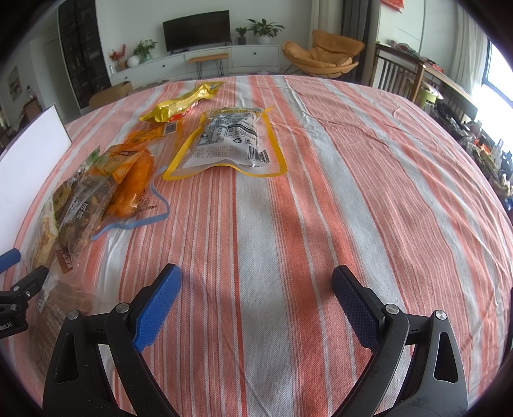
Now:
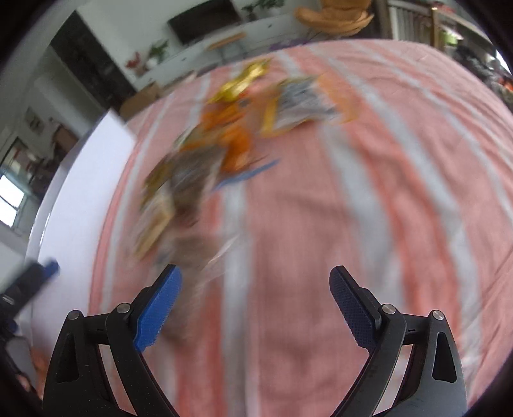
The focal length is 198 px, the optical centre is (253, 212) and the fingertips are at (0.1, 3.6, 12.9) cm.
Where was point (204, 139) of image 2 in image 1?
[106, 165]
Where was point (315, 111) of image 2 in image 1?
[240, 153]
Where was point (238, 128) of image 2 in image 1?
[138, 161]
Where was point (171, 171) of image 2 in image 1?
[70, 195]
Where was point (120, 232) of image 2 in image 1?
[28, 244]
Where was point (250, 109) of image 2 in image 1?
[173, 137]
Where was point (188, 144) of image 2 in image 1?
[94, 167]
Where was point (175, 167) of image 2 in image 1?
[73, 192]
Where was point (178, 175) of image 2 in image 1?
[70, 204]
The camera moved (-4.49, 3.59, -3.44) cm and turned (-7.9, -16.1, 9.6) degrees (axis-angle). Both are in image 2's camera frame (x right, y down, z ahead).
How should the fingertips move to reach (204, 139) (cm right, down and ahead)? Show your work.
Match in image 1: (106, 165)
Lens distortion: too large to triangulate
Depth ≈ 20.9 cm
Right of the camera ≈ -5.6 cm
Down from the camera ≈ -8.3 cm
Offset = (right, down, depth) − fingertips = (-5.6, -8.3, 20.9) − (0.1, 3.6, 12.9) = (-5.7, -11.9, 8.0) cm
Between the fingers? no
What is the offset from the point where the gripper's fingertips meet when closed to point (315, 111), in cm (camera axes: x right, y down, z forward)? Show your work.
Match in image 1: (240, 153)
Lens distortion: too large to triangulate
Depth ≈ 18.3 cm
Right of the camera ≈ 6.6 cm
Down from the camera ≈ -10.6 cm
Offset = (right, down, depth) − fingertips = (6.6, -10.6, 18.3) − (0.1, 3.6, 12.9) = (6.5, -14.2, 5.4) cm
Between the fingers? no
